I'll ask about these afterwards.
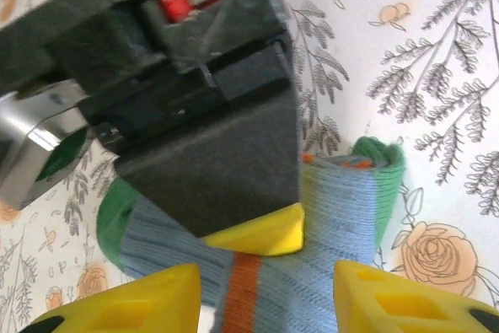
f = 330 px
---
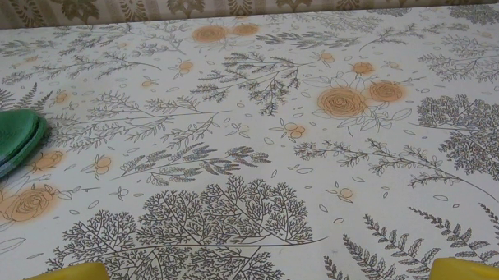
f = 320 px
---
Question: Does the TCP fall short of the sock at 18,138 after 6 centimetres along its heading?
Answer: yep

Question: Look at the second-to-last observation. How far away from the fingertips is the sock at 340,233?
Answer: Approximately 4.1 centimetres.

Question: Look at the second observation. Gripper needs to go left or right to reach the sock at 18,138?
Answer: Going by the photo, left.

